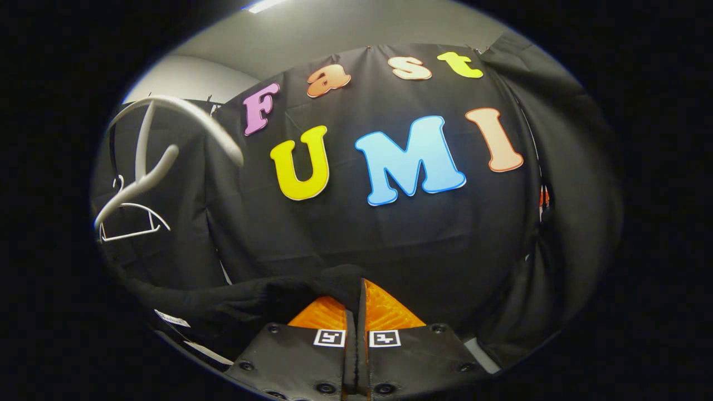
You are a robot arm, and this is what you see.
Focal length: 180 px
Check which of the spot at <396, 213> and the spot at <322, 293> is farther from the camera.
The spot at <396, 213>, I'd say.
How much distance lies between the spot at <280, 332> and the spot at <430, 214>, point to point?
Around 583 mm, point to point.
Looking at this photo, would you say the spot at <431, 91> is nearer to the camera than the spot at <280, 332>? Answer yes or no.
no
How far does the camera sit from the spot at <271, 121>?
I'd say 706 mm.
